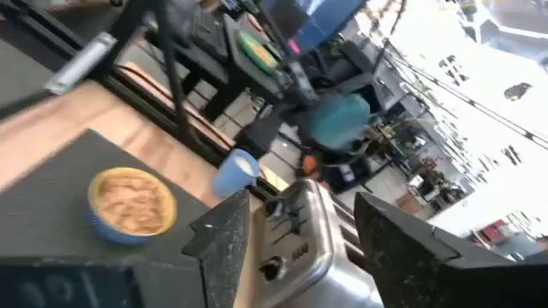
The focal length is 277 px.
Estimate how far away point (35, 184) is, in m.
0.372
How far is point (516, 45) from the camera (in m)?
3.041
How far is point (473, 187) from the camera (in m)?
3.917
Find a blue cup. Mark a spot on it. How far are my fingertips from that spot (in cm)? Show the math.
Where the fingertips would meet: at (304, 202), depth ~ 10.9 cm
Blue cup: at (233, 172), depth ~ 61.4 cm
Forward = object depth - fingertip depth = 61.4 - 10.9 = 50.5 cm
Right of the fingertips ~ -10.9 cm
Down from the fingertips ~ 1.8 cm
Straight-line distance = sqrt(forward**2 + right**2 + down**2) = sqrt(50.5**2 + (-10.9)**2 + 1.8**2) = 51.7 cm
